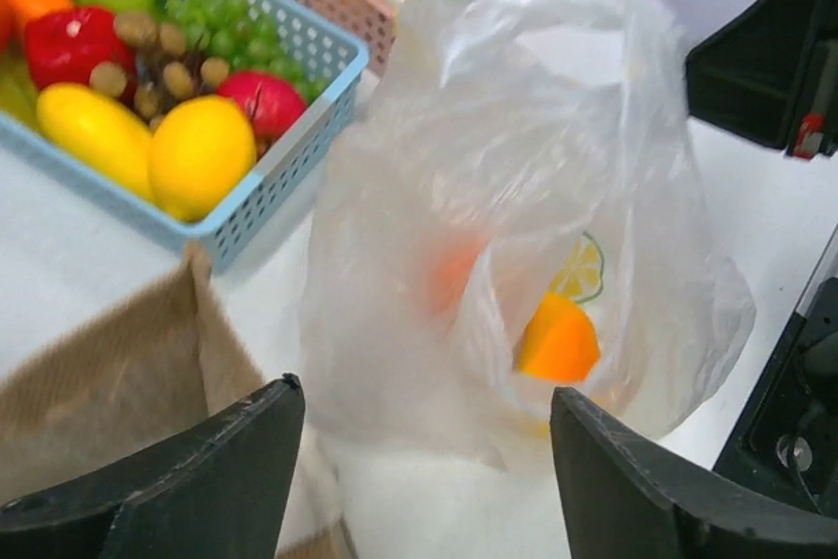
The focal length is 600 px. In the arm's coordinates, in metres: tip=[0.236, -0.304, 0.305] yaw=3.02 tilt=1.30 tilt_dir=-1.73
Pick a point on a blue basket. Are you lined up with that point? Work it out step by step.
Blue basket: pixel (277, 152)
Spot straight below the gripper: (375, 520)
Error right in the image ≈ -0.085 m
Error up in the image ≈ 0.233 m
Image right, in the arm's axes = (cos(yaw), sin(yaw)) = (cos(3.02), sin(3.02)) = (-0.993, 0.121)
Image up, in the arm's axes = (-sin(yaw), cos(yaw)) = (-0.121, -0.993)
Move = error right · image right + error up · image up = -0.085 · (-0.993, 0.121) + 0.233 · (-0.121, -0.993) = (0.056, -0.242) m
New position = tip + move = (0.236, -0.304) + (0.056, -0.242) = (0.292, -0.546) m
Length of the move = √(0.056² + (-0.242)²) = 0.248 m
Lined up (within 0.02 m)? 0.248 ≥ 0.02, so no
